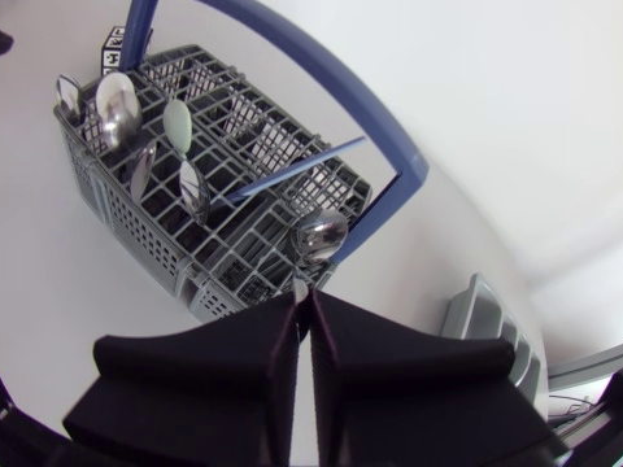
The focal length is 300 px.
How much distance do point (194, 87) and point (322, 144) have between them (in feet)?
0.380

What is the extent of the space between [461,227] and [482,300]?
0.175 meters

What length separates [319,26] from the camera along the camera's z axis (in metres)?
0.489

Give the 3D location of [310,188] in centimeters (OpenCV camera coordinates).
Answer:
(0.0, -3.2, 21.1)

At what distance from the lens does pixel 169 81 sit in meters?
0.188

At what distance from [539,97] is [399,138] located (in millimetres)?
496

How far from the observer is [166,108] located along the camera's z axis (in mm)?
129

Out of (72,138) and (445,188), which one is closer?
(72,138)

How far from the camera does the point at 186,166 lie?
0.438 feet

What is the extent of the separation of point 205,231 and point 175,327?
0.126m

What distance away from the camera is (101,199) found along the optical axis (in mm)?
187

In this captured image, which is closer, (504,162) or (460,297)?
(460,297)

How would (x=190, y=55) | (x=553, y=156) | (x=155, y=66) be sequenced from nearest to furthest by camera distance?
(x=155, y=66)
(x=190, y=55)
(x=553, y=156)

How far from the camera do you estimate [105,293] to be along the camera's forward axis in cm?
20.8

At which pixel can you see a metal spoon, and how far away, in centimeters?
(321, 234), 16.8 centimeters

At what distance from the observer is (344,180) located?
0.229 m

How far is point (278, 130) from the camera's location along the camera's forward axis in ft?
0.721

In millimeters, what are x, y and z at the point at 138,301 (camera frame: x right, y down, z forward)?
(-151, 61, 222)

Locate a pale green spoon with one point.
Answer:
[175,123]
